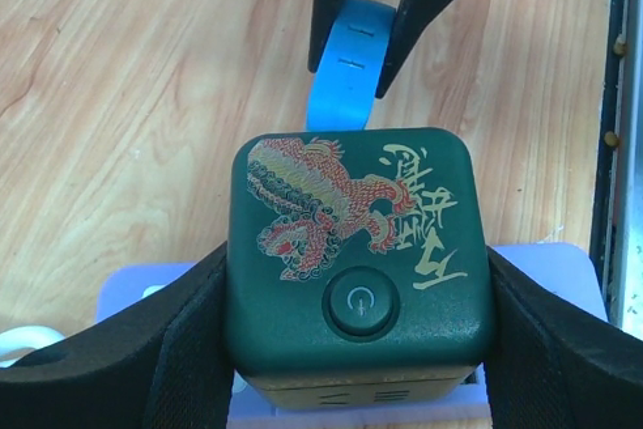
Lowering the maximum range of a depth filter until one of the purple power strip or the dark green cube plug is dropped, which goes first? the purple power strip
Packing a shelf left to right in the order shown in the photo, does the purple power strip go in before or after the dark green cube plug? after
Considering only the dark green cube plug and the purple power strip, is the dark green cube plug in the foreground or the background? the foreground
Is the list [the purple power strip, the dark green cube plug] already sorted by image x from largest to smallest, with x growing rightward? yes
